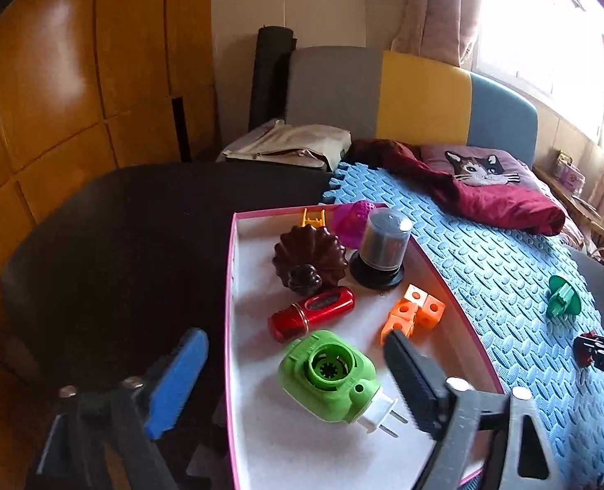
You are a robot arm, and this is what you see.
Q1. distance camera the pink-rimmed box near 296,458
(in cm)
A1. Roughly 11.9 centimetres from the viewpoint.

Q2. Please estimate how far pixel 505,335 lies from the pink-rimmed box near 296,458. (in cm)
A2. Looks like 23.2 centimetres.

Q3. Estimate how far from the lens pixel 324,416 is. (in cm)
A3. I'd say 12.4 centimetres.

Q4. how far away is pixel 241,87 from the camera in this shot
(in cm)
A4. 116.7 centimetres or so.

